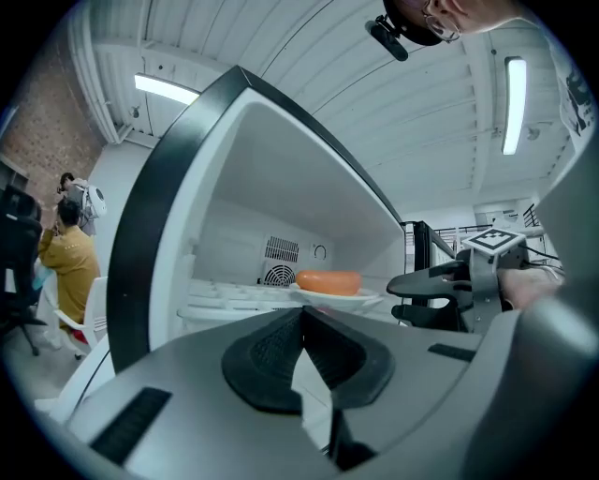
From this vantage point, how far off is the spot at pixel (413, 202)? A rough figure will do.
277 cm
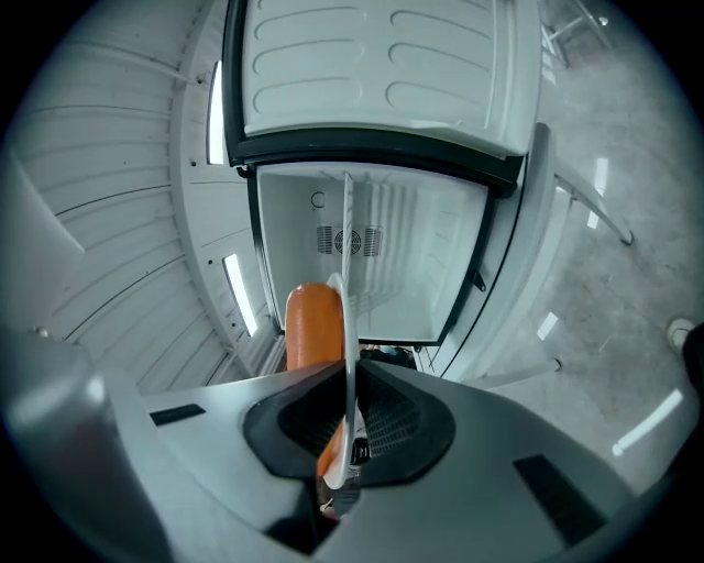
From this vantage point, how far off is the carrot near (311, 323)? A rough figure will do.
12 cm
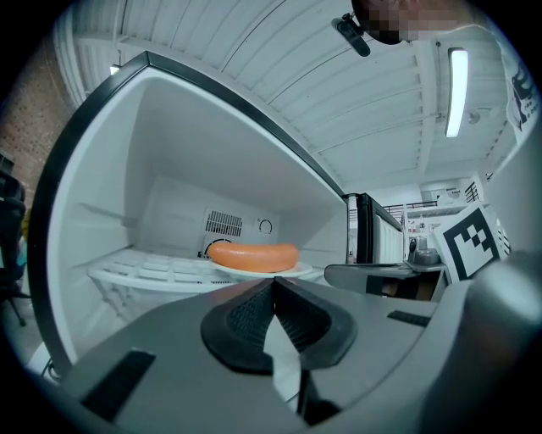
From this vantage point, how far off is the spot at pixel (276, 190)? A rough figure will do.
23 cm
